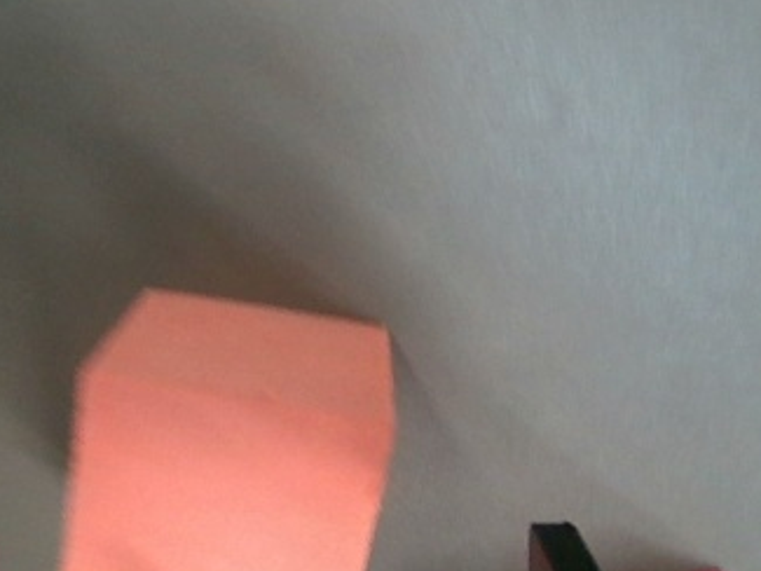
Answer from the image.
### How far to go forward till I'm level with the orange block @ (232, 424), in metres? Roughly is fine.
Approx. 0.01 m.

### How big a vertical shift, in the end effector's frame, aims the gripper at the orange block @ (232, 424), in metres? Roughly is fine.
The orange block @ (232, 424) is 0.02 m up.

